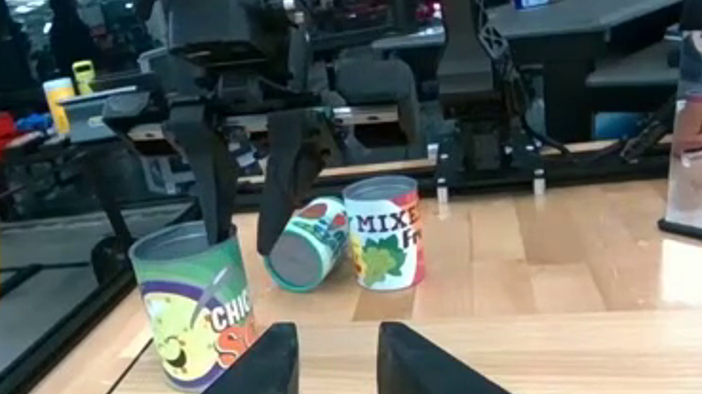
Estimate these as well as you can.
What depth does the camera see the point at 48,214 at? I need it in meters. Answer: Approximately 3.552 meters
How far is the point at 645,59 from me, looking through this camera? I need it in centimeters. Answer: Approximately 105.5 centimeters
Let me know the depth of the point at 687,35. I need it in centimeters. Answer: Approximately 53.2 centimeters
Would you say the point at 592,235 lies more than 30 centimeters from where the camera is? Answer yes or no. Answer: Yes
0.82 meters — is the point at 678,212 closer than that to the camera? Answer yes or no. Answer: Yes
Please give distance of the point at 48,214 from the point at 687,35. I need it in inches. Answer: Approximately 145.1 inches
